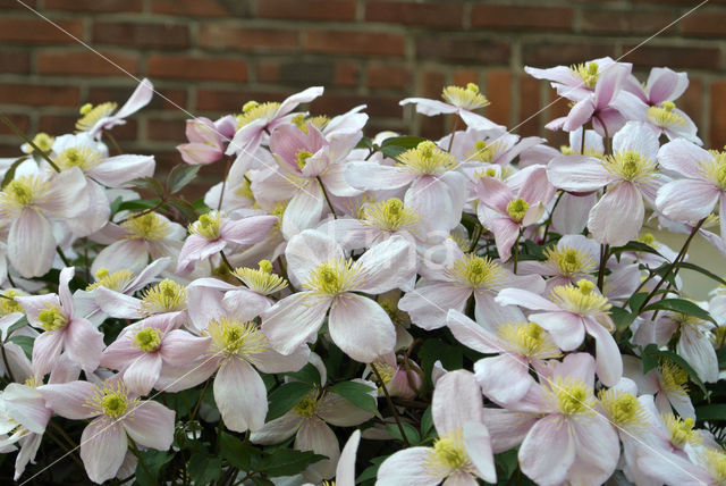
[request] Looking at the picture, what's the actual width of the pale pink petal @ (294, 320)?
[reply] About 1.8 centimetres.
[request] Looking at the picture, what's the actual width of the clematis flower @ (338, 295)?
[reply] About 6.3 centimetres.
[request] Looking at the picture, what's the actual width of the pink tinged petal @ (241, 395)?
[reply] About 1.9 centimetres.
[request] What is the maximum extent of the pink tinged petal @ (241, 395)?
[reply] About 2.8 centimetres.
